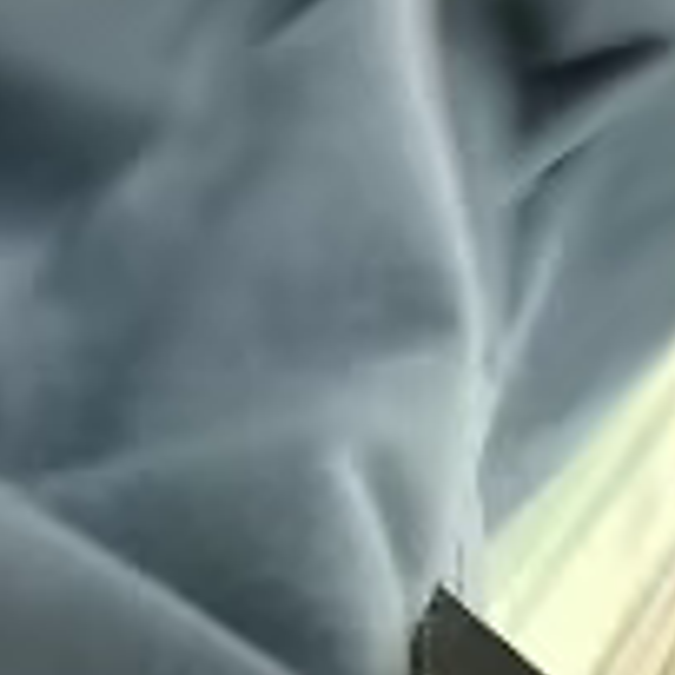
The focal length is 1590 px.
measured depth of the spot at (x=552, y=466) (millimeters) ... 499
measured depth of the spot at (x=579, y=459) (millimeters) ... 518
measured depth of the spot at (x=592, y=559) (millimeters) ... 536
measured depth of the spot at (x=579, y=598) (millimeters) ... 535
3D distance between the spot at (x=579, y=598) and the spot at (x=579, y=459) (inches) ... 2.0
